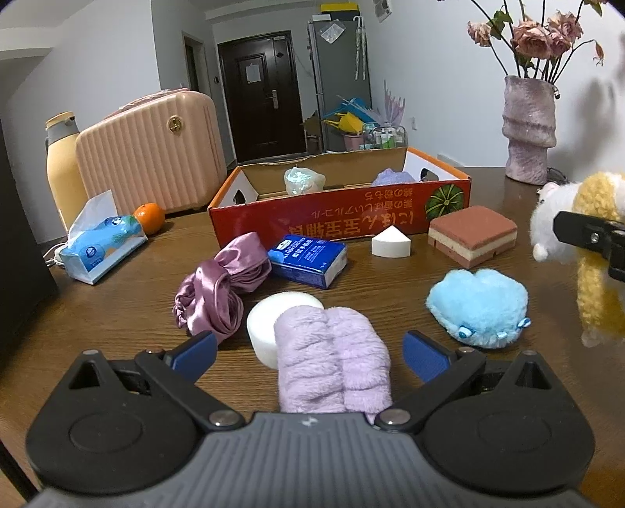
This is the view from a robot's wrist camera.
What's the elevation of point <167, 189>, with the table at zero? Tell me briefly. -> Its height is 64 mm.
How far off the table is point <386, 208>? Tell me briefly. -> Its height is 42 mm.
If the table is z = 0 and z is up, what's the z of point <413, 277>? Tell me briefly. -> It's 0 mm up.
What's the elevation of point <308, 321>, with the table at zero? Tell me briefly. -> It's 65 mm up.
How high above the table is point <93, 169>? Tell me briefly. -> Its height is 150 mm.
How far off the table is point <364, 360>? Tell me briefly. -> Its height is 59 mm.
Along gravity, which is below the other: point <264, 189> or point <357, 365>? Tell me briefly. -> Point <264, 189> is lower.
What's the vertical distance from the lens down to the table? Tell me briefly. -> The camera is at 173 mm.
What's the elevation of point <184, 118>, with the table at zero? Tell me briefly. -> Its height is 187 mm.
